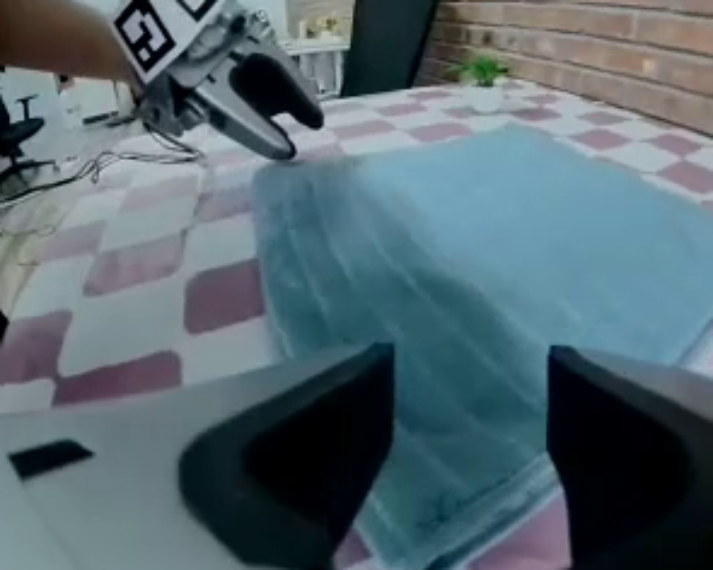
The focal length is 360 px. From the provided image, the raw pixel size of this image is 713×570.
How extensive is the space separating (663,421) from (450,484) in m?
0.104

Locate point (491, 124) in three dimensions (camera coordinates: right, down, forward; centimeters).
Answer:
(18.6, -22.4, 45.5)

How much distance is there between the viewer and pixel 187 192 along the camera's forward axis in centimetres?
39.0

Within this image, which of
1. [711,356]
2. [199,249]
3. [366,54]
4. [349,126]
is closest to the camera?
[711,356]

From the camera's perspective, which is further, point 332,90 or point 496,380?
point 332,90

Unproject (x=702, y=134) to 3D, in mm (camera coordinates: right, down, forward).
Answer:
(501, -194, 345)

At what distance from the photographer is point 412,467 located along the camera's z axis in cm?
15.5

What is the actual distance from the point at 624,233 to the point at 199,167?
464mm

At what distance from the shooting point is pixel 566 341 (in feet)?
0.592

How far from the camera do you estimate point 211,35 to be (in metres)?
0.265

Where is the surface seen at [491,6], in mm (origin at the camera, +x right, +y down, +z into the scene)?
(293, -659, 656)

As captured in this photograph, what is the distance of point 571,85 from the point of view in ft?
1.786

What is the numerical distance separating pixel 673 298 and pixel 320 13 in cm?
265.0

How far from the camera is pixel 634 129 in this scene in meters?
0.389

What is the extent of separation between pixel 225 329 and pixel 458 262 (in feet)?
0.504

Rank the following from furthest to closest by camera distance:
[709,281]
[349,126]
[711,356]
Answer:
1. [349,126]
2. [709,281]
3. [711,356]

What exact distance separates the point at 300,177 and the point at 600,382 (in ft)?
1.163

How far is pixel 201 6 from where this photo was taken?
0.789ft

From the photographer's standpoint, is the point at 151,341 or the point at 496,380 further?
the point at 151,341

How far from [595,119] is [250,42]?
492 millimetres

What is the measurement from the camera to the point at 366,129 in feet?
1.593

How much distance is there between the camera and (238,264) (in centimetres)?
28.2

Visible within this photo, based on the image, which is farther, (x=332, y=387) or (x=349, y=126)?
(x=349, y=126)
